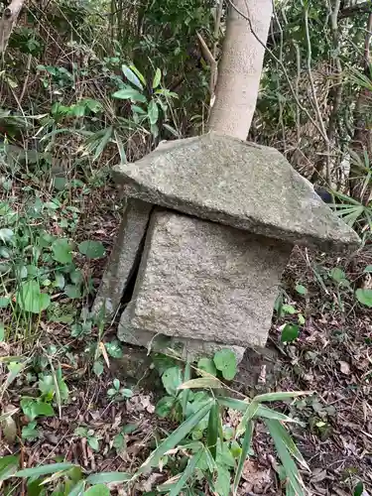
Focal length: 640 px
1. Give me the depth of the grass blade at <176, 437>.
46.7 in
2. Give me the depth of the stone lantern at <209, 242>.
55.4 in
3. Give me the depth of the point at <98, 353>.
57.4 in
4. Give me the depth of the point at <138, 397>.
58.9 in
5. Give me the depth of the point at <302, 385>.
68.0 in
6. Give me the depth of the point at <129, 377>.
60.1 in
